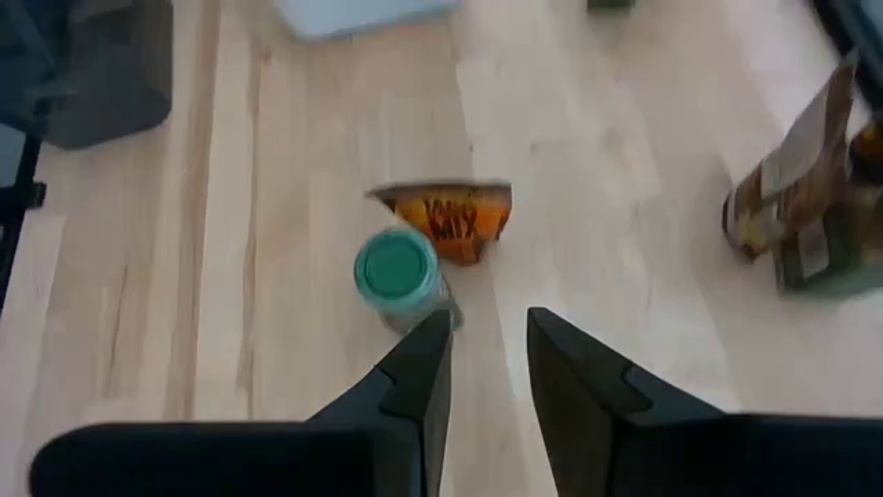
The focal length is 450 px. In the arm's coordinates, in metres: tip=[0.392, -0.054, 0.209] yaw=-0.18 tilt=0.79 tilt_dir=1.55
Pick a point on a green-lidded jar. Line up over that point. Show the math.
Green-lidded jar: pixel (400, 280)
Where the gripper would land: (509, 402)
Error right in the image: about -0.049 m
Error up in the image: about 0.050 m
Image right, in the arm's axes = (cos(yaw), sin(yaw)) = (cos(-0.18), sin(-0.18)) = (0.984, -0.179)
Image up, in the arm's axes = (-sin(yaw), cos(yaw)) = (0.179, 0.984)
Move = error right * image right + error up * image up = -0.049 * (0.984, -0.179) + 0.050 * (0.179, 0.984) = (-0.039, 0.058) m
New position = tip + move = (0.392, -0.054) + (-0.039, 0.058) = (0.353, 0.004) m
Length of the move = sqrt((-0.039)^2 + 0.058^2) = 0.070 m
Lined up before moving (within 0.02 m)? 0.070 >= 0.02, so no
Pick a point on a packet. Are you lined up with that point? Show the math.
Packet: pixel (792, 187)
Where the gripper would land: (509, 402)
Error right in the image: about 0.169 m
Error up in the image: about 0.109 m
Image right, in the arm's axes = (cos(yaw), sin(yaw)) = (cos(-0.18), sin(-0.18)) = (0.984, -0.179)
Image up, in the arm's axes = (-sin(yaw), cos(yaw)) = (0.179, 0.984)
Move = error right * image right + error up * image up = 0.169 * (0.984, -0.179) + 0.109 * (0.179, 0.984) = (0.186, 0.077) m
New position = tip + move = (0.392, -0.054) + (0.186, 0.077) = (0.578, 0.023) m
Length of the move = sqrt(0.186^2 + 0.077^2) = 0.201 m
Lined up (within 0.02 m)? 0.201 >= 0.02, so no
